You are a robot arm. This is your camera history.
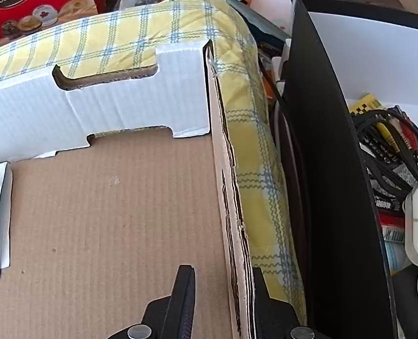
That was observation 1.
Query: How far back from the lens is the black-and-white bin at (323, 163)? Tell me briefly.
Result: The camera is 17.3 centimetres from the black-and-white bin at (323, 163).
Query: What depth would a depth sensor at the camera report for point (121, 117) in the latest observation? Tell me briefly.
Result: About 15.8 centimetres from the camera.
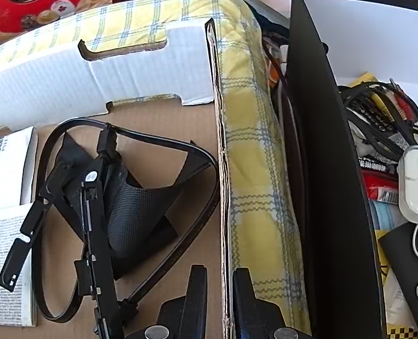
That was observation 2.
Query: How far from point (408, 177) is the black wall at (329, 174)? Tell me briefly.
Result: About 8.1 centimetres, straight-line.
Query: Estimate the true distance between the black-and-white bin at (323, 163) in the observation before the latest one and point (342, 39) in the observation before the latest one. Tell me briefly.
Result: Approximately 13.3 centimetres.
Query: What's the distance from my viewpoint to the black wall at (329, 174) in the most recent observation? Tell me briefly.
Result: 16.4 centimetres, roughly.
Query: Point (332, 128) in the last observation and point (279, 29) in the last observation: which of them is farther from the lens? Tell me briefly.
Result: Point (279, 29) in the last observation, it's more distant.
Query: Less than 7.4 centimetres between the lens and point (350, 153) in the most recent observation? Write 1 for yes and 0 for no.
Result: 0
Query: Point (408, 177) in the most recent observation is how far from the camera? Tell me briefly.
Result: Roughly 18.9 centimetres from the viewpoint.
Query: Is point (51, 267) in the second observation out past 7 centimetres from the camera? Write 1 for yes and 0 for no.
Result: 1
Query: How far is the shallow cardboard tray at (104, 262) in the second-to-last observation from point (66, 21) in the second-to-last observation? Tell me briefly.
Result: Around 60.1 centimetres, point to point.
